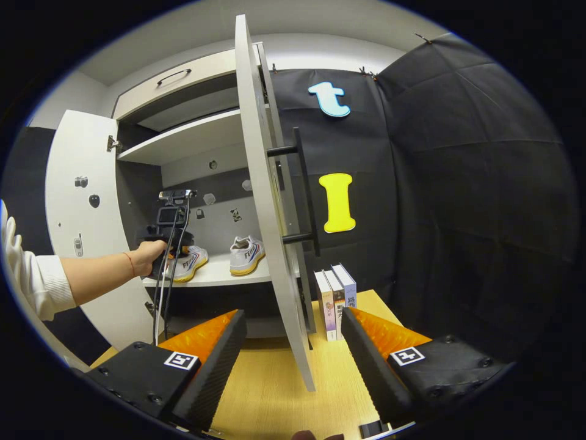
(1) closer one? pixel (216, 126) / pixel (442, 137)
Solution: pixel (216, 126)
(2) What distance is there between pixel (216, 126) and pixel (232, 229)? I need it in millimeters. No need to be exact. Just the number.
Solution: 425
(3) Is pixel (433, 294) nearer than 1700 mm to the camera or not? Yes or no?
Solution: Yes
